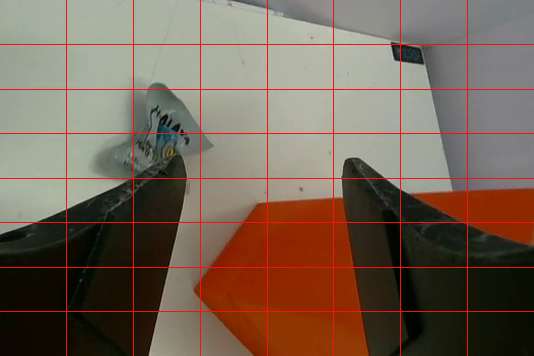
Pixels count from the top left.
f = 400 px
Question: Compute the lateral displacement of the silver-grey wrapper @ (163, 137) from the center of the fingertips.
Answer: Looks like 9.2cm to the left.

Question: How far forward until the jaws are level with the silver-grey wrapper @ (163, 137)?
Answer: Roughly 12.4cm ahead of the tips.

